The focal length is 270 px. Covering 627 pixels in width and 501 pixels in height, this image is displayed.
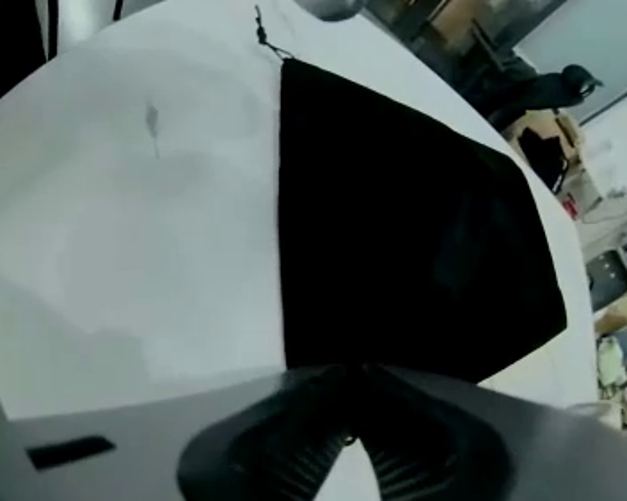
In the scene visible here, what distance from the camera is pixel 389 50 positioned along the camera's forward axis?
0.279 meters

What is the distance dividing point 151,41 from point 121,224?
13.9 cm

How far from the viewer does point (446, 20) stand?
1.707 meters

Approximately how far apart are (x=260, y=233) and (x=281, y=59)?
15.5cm

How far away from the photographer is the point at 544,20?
1.176 meters

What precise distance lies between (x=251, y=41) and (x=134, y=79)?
0.333ft

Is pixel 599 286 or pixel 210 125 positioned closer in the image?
pixel 210 125

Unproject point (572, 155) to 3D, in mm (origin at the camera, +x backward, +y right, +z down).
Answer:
(-1246, 1744, -631)

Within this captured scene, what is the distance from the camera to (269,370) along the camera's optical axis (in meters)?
0.123

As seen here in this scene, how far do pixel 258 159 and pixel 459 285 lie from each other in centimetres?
16.8

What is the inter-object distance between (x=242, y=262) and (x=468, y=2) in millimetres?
2811

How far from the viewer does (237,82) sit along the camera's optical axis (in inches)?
6.55

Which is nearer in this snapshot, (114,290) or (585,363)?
(114,290)

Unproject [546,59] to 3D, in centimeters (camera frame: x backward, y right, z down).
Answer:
(-134.8, 182.3, -153.7)

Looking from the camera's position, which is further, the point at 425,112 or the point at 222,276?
the point at 425,112

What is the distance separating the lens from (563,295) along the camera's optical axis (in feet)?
0.888

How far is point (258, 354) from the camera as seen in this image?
12.4cm

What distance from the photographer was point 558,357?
0.728 ft

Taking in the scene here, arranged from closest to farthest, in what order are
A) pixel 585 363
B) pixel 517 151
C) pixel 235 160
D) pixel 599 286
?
1. pixel 235 160
2. pixel 585 363
3. pixel 599 286
4. pixel 517 151

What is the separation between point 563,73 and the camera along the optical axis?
89.4 centimetres

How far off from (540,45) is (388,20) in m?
1.465

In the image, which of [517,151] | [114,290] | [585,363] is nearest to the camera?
[114,290]

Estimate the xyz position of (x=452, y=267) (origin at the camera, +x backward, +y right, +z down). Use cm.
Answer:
(-18.9, 10.5, 1.4)
